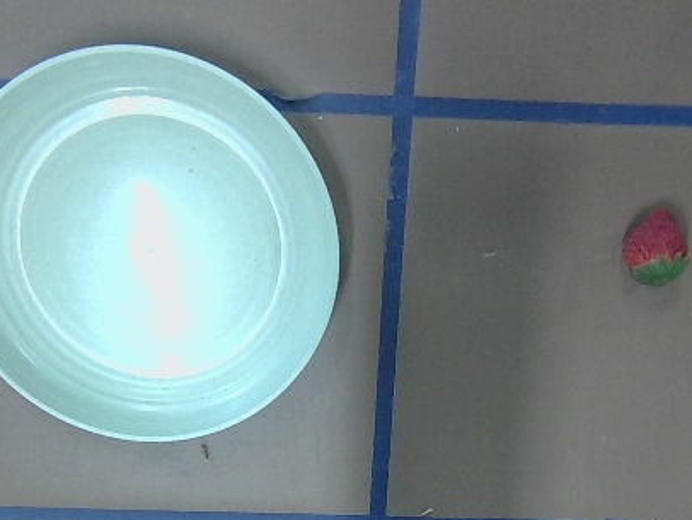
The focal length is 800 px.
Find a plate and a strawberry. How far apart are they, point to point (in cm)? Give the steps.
Plate: pixel (140, 244), depth ≈ 41.1 cm
Strawberry: pixel (655, 246), depth ≈ 39.7 cm
Difference across the image ≈ 26.0 cm
Depth difference = 41.1 − 39.7 = 1.4 cm
Total distance = √(difference across the image² + depth difference²) = √(26.0² + 1.4²) = 26.0 cm
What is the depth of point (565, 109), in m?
0.398
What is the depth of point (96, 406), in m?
0.426
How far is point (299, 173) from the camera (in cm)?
38.8
